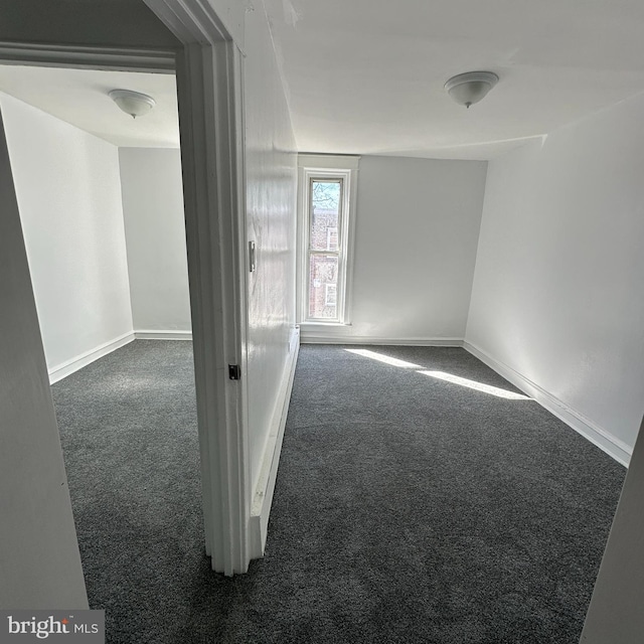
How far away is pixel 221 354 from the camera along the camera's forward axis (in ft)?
3.69

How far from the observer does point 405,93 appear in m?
2.15

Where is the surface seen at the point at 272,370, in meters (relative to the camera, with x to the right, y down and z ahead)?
(-0.30, 0.29, 2.06)

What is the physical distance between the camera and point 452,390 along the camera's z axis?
121 inches

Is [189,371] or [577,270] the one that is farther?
[189,371]

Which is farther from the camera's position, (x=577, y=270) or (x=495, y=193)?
(x=495, y=193)

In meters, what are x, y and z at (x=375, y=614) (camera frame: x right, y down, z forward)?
(0.19, 1.05, 1.23)

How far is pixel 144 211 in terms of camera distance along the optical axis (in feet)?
13.2

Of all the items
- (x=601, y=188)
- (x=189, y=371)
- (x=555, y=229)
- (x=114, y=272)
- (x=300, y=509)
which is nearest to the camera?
(x=300, y=509)

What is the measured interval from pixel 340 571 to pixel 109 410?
6.82ft

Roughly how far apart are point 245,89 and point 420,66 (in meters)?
1.22

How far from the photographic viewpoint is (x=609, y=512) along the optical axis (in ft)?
5.71

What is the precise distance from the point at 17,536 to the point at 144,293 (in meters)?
4.09

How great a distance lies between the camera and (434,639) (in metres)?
1.16

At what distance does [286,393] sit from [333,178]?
2.72 metres

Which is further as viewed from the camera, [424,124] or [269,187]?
[424,124]

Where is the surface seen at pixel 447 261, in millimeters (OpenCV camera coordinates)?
(1528, -743, 4172)

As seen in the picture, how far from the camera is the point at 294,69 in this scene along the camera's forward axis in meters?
1.89

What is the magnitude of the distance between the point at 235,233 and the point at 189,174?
21 cm

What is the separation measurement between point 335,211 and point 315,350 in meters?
1.71

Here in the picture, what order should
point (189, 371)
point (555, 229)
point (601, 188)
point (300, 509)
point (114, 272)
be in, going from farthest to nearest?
1. point (114, 272)
2. point (189, 371)
3. point (555, 229)
4. point (601, 188)
5. point (300, 509)

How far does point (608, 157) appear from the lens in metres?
2.30

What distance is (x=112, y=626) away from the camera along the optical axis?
1.16m
